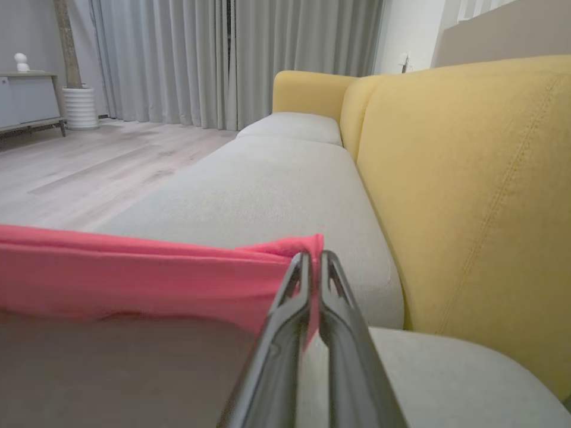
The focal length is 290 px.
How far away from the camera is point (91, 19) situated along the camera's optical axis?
10.791 ft

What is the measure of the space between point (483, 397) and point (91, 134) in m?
3.384

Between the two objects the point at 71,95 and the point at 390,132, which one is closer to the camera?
the point at 390,132

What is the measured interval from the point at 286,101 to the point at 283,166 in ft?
5.981

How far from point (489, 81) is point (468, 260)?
249 millimetres

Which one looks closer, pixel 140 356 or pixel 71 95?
pixel 140 356

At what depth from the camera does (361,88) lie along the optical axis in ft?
5.069

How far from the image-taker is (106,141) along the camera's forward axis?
2.611m

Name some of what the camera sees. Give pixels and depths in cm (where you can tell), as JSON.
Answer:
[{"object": "seat cushions", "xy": [263, 196], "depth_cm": 65.5}, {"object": "garment", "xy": [109, 276]}]

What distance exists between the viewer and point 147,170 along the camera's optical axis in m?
1.973

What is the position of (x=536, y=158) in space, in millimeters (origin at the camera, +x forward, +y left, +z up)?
(294, -270, 61)

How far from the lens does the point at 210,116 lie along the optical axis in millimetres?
3531

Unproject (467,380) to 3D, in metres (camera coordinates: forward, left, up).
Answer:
(0.255, -0.177, -0.161)

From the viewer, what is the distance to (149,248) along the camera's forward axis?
0.174m

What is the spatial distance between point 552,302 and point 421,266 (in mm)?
174

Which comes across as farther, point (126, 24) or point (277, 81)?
point (126, 24)

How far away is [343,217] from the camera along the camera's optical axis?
0.606m

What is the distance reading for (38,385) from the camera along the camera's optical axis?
0.728 ft
